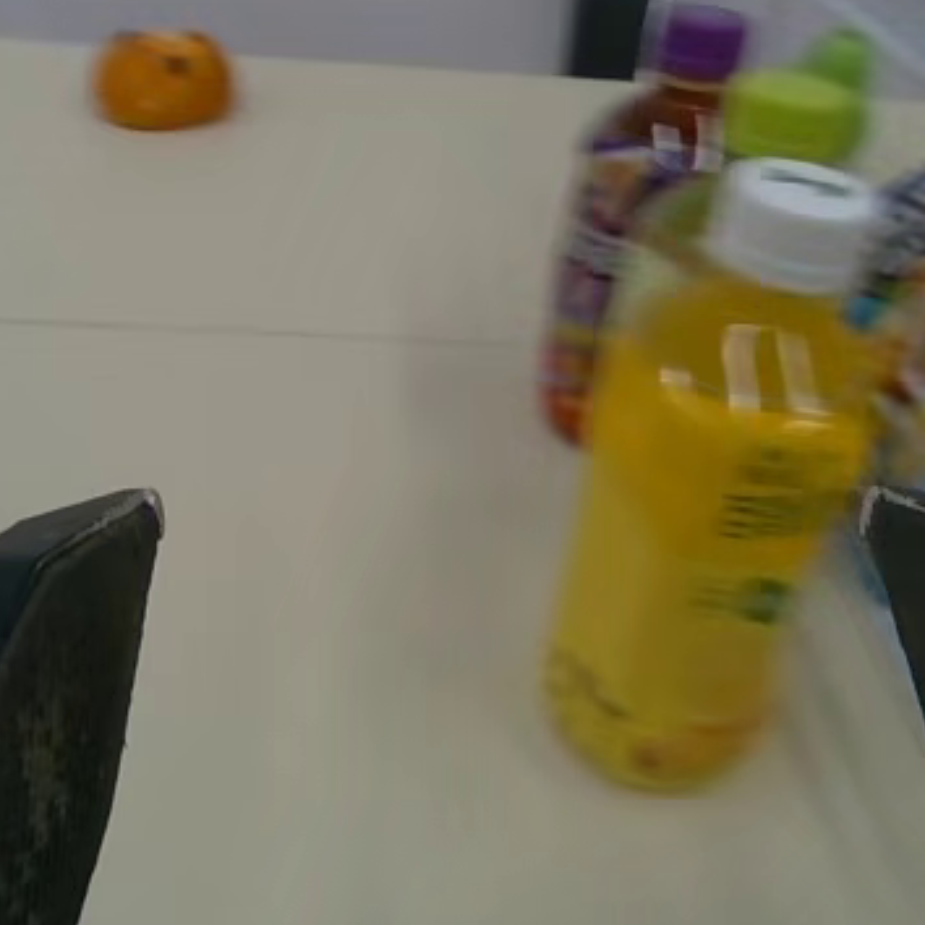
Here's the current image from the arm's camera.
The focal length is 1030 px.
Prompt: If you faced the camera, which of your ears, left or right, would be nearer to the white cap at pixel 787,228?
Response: left

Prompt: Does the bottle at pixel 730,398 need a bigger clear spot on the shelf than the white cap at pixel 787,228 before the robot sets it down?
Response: yes

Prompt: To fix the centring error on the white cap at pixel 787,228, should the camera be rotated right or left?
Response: right

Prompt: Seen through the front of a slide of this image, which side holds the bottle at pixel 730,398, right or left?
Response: right

